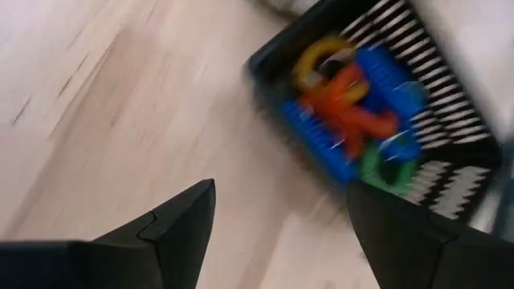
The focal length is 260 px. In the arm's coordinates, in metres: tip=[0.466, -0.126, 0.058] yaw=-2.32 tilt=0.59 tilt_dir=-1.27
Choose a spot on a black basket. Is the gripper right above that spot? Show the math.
Black basket: at (461, 160)
Spot straight below the gripper: (244, 190)
Gap right in the image ≈ 0.157 m
Gap up in the image ≈ 0.022 m
Image right, in the arm's axes = (cos(yaw), sin(yaw)) = (cos(-2.32), sin(-2.32)) = (-0.681, -0.732)
Image up, in the arm's axes = (-sin(yaw), cos(yaw)) = (0.732, -0.681)
Move = gap right × image right + gap up × image up = 0.157 × (-0.681, -0.732) + 0.022 × (0.732, -0.681) = (-0.091, -0.130) m
New position = tip + move = (0.466, -0.126) + (-0.091, -0.130) = (0.375, -0.256) m
Distance to move = √((-0.091)² + (-0.130)²) = 0.159 m
Lined up (within 0.02 m)? 0.159 ≥ 0.02, so no
